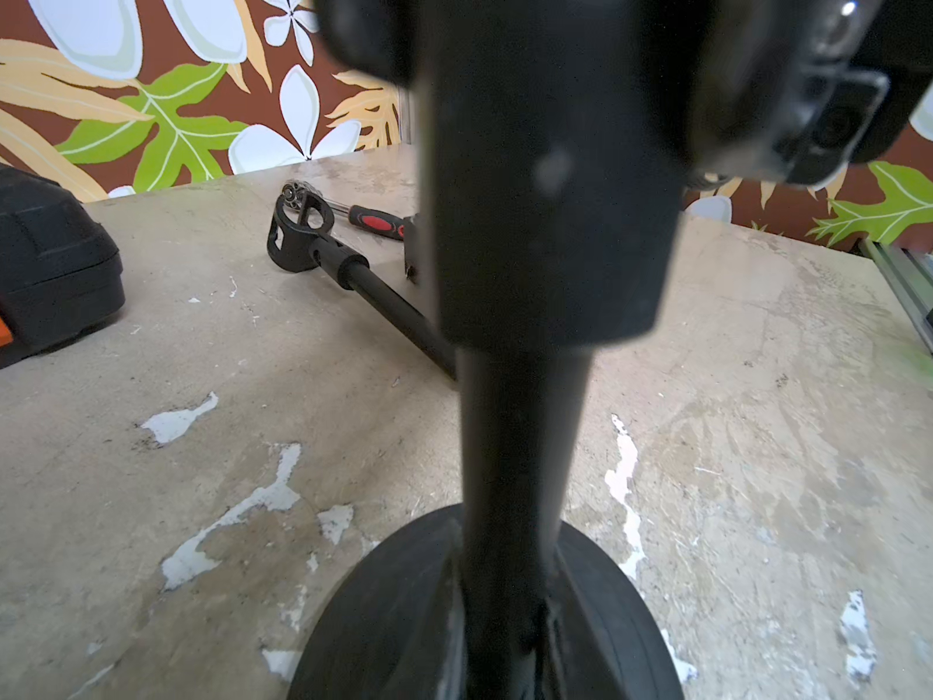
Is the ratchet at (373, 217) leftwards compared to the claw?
yep

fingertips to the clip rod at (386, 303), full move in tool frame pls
left by 0.074 m, then up by 0.000 m, then forward by 0.164 m

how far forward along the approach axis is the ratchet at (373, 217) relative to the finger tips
0.313 m

